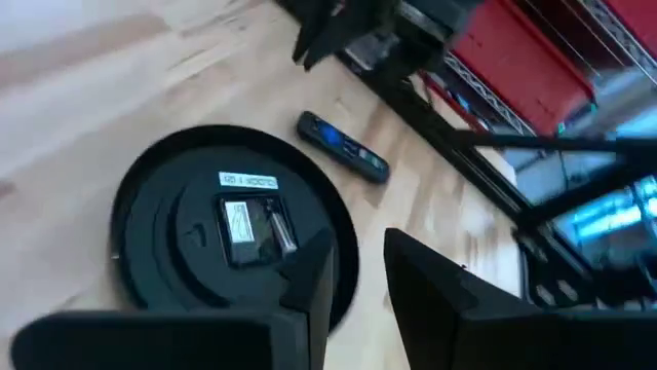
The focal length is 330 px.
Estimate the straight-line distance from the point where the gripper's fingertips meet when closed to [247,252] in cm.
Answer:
17.9

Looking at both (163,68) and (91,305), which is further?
(163,68)

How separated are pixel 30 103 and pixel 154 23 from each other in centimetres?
17.6

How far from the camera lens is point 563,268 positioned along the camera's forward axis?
0.634 meters

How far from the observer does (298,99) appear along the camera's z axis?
0.457 metres

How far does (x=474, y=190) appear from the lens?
0.630 metres

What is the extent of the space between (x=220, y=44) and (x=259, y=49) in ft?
0.195

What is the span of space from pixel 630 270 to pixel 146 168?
82.0 centimetres

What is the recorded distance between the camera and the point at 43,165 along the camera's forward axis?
9.47 inches

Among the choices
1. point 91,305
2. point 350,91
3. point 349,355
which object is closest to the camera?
point 91,305

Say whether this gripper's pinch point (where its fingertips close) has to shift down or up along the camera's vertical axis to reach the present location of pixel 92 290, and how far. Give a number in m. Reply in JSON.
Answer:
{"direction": "down", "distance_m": 0.050}

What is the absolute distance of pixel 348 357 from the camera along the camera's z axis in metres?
0.306

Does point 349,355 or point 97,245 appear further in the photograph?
point 349,355

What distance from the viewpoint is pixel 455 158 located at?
1.991ft

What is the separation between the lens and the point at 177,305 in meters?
0.225

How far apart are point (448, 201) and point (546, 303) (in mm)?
259

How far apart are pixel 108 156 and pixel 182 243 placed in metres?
0.104

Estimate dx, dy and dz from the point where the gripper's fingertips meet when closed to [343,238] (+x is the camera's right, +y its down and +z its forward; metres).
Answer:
(0.002, 0.033, 0.227)

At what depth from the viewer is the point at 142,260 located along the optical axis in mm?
226

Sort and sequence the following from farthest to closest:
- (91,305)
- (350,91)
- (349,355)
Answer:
(350,91) > (349,355) > (91,305)

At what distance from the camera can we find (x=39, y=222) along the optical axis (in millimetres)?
223

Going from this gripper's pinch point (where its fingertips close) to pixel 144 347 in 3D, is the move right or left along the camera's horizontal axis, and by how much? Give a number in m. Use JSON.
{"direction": "left", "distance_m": 0.030}

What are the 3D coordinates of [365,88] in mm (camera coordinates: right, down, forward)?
(61, -172, 582)

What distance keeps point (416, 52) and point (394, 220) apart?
23.2 centimetres

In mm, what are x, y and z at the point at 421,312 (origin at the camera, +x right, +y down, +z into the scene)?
(20, 28, 75)

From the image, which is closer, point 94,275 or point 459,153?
point 94,275

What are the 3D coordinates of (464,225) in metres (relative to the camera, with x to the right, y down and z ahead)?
(0.217, 0.062, 0.540)
